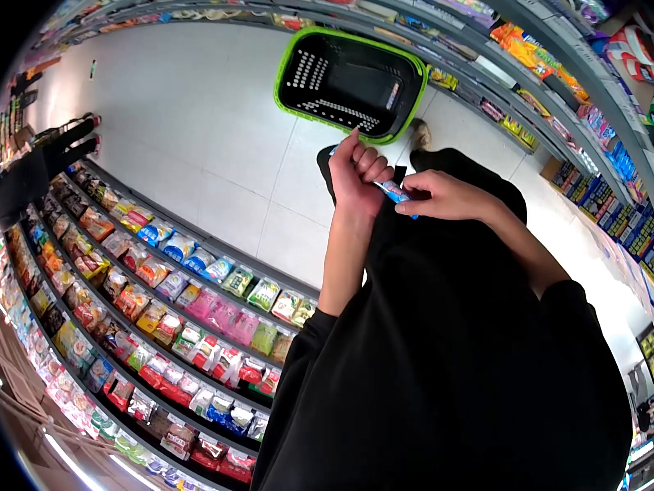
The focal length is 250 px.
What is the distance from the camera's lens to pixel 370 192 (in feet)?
1.155

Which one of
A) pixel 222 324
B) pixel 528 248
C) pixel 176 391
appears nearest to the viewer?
pixel 528 248

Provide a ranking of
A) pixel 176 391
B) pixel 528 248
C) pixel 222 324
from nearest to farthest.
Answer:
pixel 528 248
pixel 176 391
pixel 222 324

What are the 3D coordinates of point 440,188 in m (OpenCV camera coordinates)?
(0.150, -0.077, 0.307)

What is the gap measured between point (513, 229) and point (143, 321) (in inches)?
69.75

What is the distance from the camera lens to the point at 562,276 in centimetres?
24.5

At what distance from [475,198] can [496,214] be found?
0.116ft

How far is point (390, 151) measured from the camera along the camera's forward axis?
122.6 centimetres

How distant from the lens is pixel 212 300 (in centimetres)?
154.6

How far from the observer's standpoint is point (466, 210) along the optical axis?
0.934ft

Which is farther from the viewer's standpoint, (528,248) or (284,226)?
(284,226)

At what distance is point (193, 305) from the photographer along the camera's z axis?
1442 mm

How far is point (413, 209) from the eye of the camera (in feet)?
1.100

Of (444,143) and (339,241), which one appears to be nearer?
(339,241)

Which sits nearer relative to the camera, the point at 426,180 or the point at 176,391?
the point at 426,180

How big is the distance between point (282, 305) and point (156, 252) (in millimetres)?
1071

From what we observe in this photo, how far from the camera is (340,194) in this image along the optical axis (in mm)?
337

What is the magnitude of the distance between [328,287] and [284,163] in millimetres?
1233

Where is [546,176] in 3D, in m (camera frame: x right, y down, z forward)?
(1.252, -0.424, 0.997)

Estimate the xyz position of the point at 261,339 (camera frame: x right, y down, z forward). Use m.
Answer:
(-0.431, 0.599, 1.515)

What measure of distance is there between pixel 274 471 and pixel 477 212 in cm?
37.9

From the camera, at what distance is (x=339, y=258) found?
14.14 inches

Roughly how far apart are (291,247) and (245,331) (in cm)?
65.1
